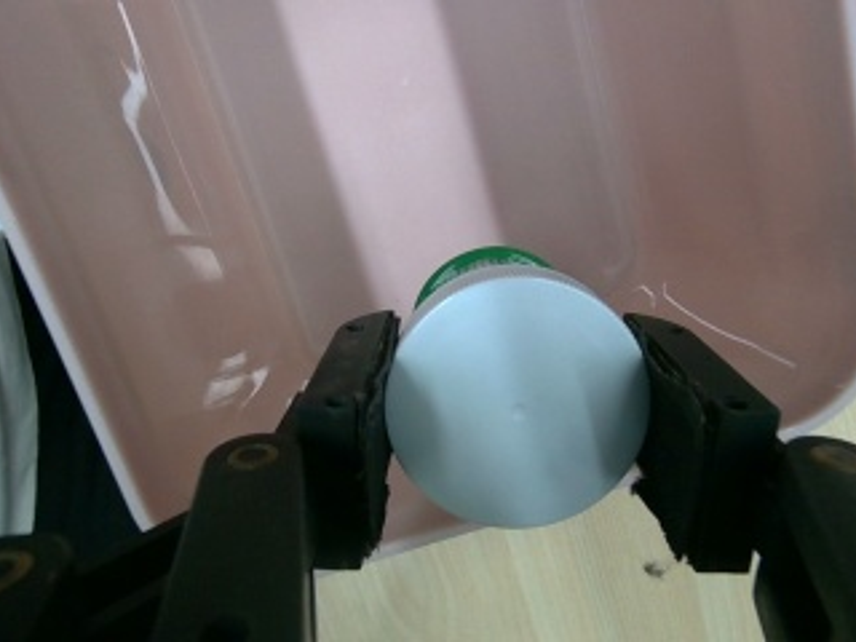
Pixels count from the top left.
(1) Tell me how far into the scene the round white cap sits, measured from the camera.
Solution: 8.4 cm.
(2) Looking at the picture, what's the actual width of the round white cap?
Solution: 3.9 cm.
